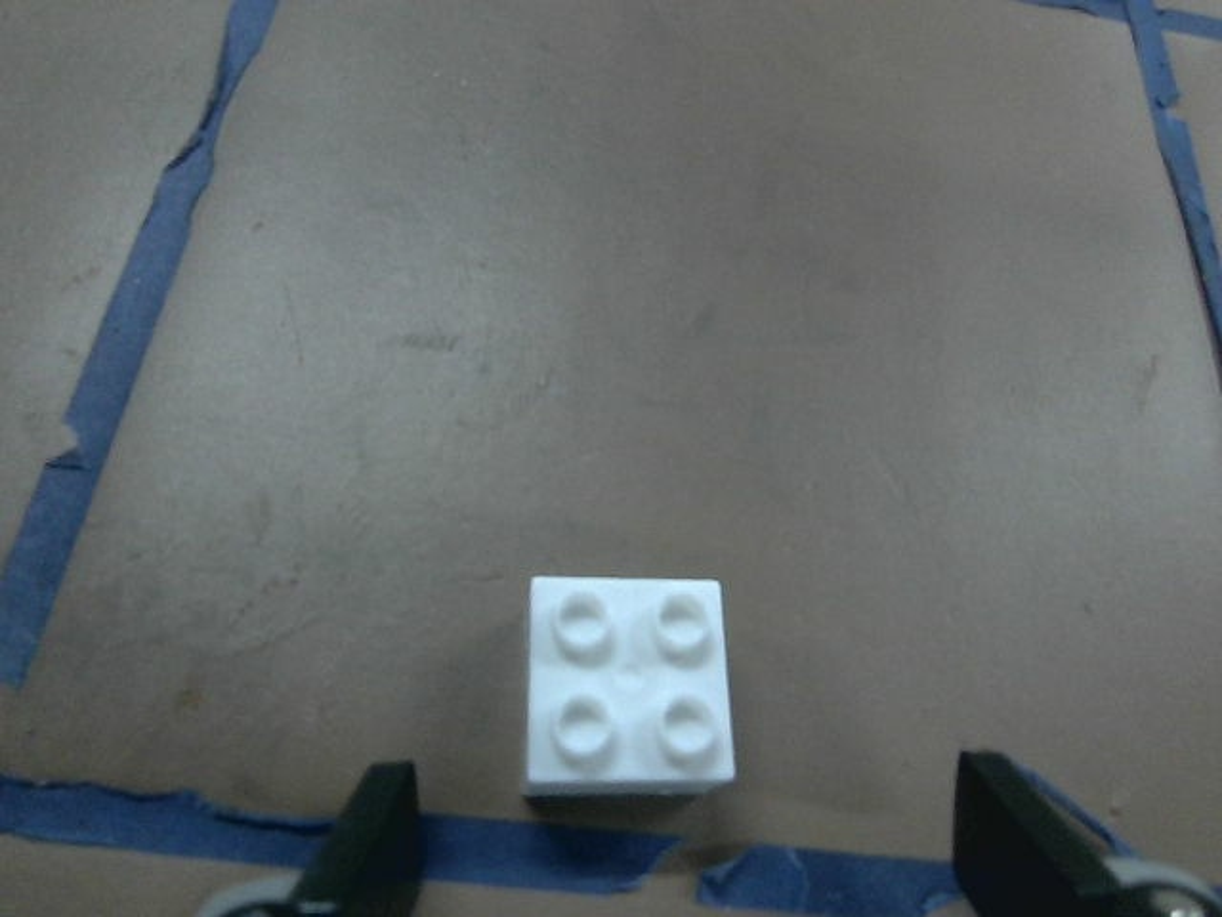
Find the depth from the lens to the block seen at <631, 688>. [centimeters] Looks like 13.8 cm.
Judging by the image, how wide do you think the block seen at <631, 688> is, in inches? Around 1.2 in, I'd say.
